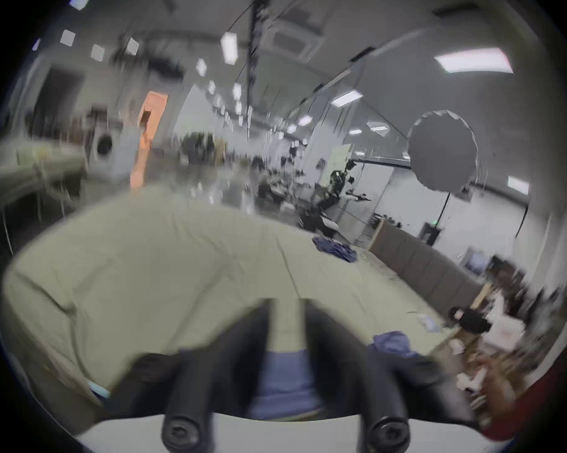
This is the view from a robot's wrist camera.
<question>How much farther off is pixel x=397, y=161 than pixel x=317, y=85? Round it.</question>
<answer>252 cm</answer>
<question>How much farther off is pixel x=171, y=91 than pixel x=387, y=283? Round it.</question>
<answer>351 cm</answer>
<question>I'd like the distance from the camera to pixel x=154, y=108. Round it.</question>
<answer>454 cm</answer>
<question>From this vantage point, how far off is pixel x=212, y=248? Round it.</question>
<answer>60 cm</answer>
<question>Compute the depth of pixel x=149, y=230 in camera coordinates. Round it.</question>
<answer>51 cm</answer>
